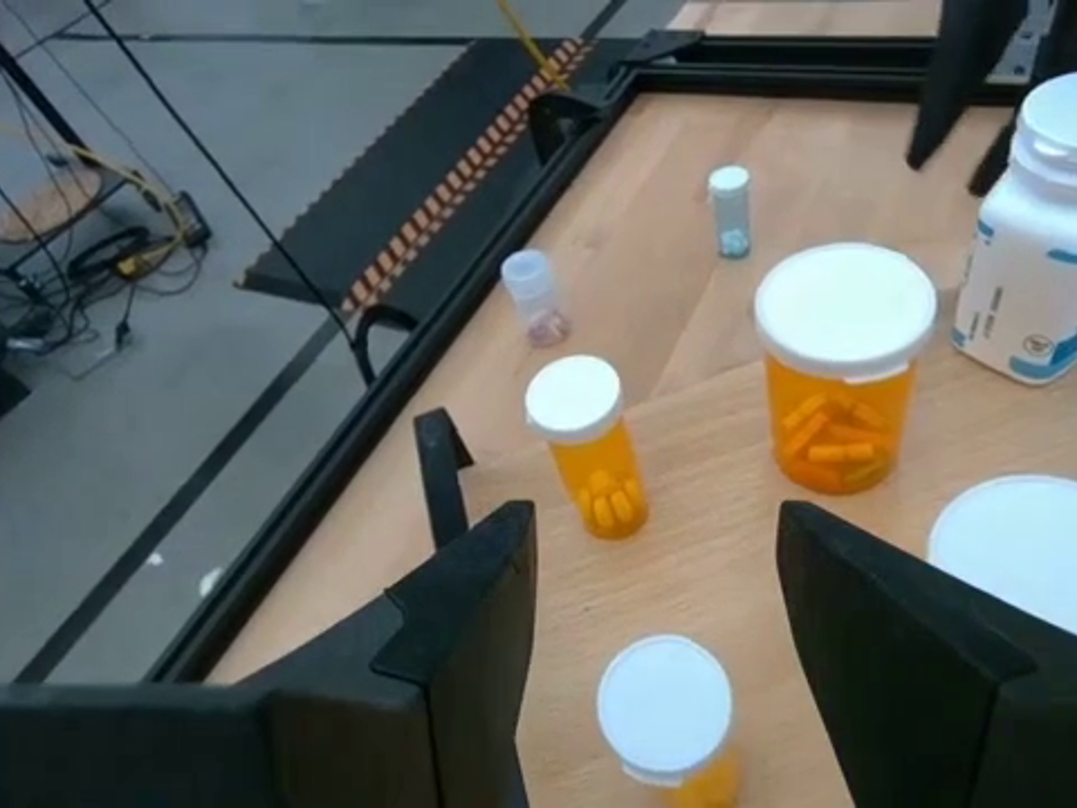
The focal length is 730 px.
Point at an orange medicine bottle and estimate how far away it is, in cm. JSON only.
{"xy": [844, 301], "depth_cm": 18.6}
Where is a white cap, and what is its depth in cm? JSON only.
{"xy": [1039, 537], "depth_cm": 13.7}
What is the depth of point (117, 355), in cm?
214.9
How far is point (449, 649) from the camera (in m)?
0.065
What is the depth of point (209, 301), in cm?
222.7
